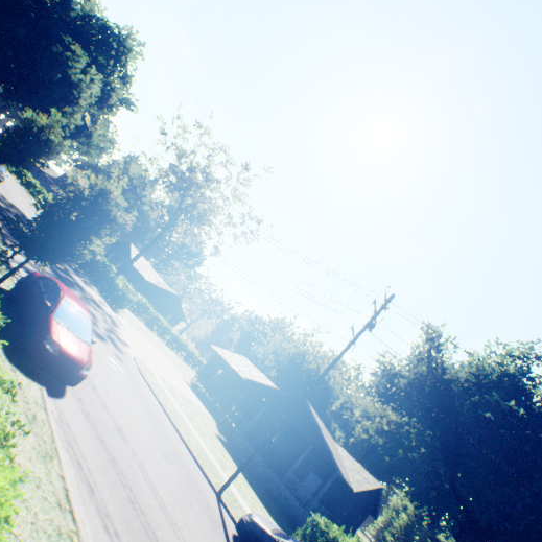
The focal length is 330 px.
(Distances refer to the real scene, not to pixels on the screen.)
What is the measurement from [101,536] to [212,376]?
110 ft

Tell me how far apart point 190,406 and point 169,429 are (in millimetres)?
10065

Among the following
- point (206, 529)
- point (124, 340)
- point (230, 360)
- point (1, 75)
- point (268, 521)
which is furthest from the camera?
point (1, 75)

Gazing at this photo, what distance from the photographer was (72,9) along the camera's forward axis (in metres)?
44.6

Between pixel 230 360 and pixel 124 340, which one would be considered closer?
pixel 124 340

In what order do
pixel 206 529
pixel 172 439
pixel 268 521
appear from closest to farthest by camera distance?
1. pixel 206 529
2. pixel 268 521
3. pixel 172 439

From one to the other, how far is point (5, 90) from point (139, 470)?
60.7 m

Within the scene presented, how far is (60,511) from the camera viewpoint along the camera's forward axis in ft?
17.4

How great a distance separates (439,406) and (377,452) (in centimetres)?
2253

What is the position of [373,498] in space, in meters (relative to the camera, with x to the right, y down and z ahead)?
(9.70, 21.84, 32.34)

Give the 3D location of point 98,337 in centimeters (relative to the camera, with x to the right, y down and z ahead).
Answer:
(-915, 356, 1726)

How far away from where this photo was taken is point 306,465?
2891cm

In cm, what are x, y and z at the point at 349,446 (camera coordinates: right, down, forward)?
(1560, 3550, 6800)

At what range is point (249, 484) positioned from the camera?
806 inches

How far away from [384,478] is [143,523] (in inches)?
3445

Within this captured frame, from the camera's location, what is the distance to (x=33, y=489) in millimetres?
5187

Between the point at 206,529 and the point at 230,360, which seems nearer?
the point at 206,529

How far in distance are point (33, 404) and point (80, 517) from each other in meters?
2.64

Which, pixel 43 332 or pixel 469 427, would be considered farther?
pixel 469 427

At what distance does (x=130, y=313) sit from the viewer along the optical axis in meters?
40.5

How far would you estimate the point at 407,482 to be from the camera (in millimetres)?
74260

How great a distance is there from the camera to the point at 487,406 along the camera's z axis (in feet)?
131

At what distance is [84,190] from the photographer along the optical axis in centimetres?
1109
